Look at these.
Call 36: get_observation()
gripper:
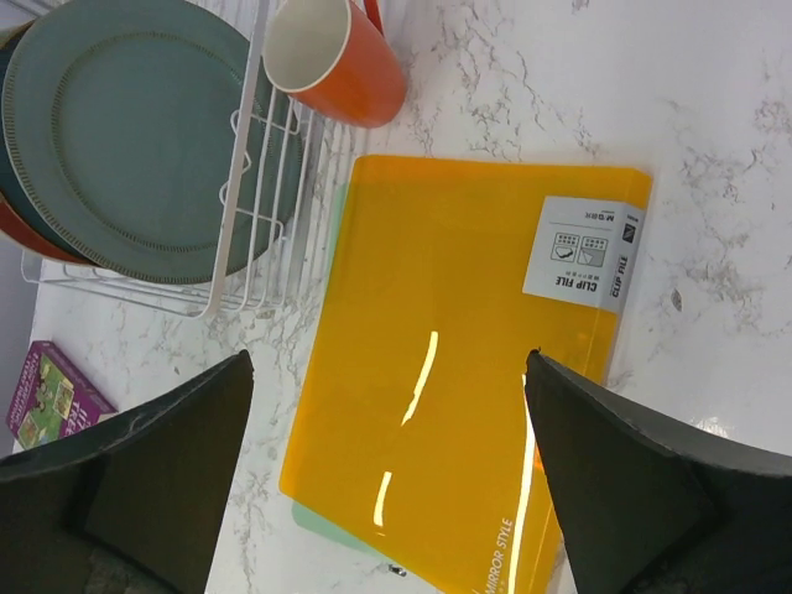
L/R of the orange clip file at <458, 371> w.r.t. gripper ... Right
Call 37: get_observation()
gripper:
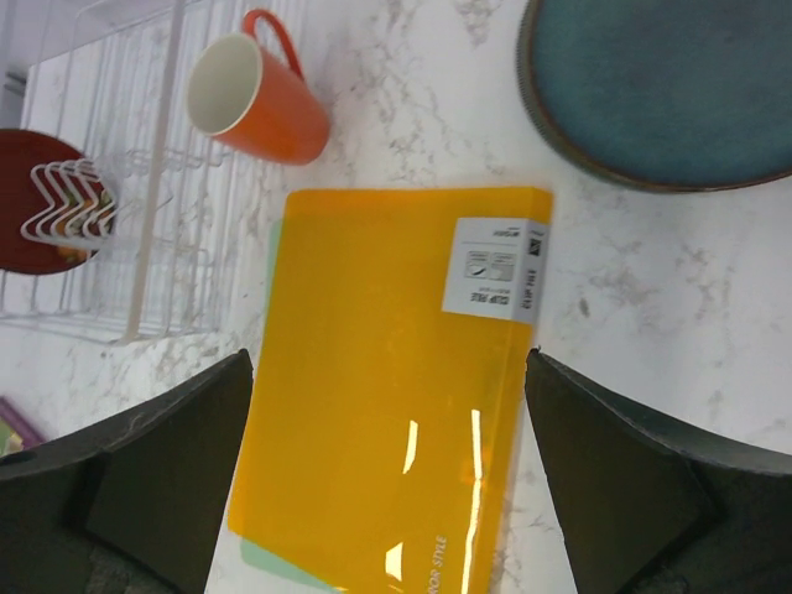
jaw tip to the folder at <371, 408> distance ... 237 millimetres
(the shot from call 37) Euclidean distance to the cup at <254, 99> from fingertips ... 279 millimetres
